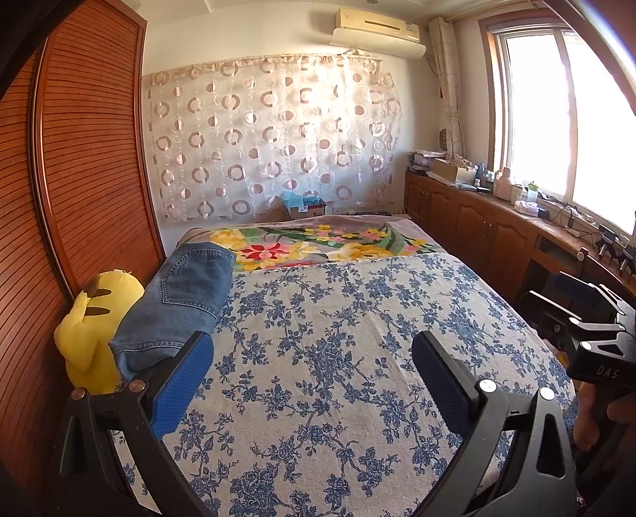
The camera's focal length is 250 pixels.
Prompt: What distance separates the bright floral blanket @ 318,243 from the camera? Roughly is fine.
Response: 129 cm

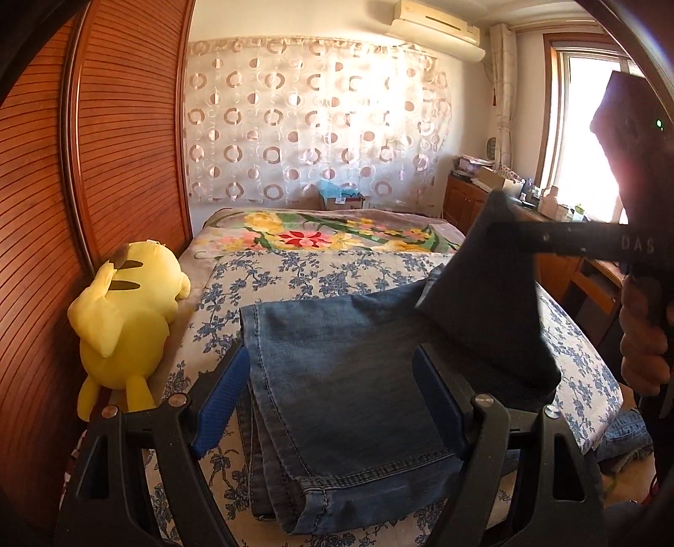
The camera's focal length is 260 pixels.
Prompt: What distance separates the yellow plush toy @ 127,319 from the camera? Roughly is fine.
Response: 41 cm

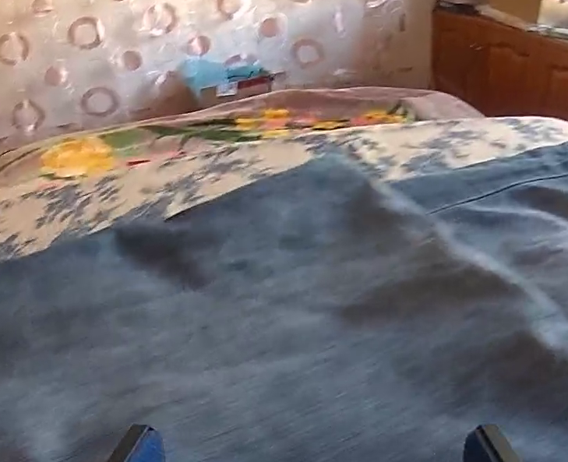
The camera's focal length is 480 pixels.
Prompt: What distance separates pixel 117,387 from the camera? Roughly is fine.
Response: 16 cm

